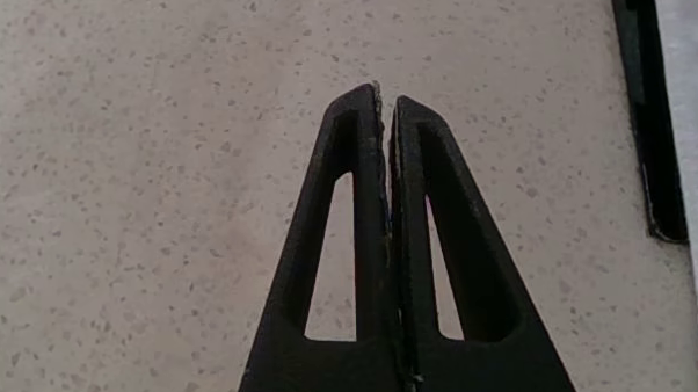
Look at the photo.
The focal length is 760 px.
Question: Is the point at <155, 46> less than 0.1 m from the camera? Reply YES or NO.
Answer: NO

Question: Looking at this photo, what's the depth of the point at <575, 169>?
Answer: Maybe 0.275 m.

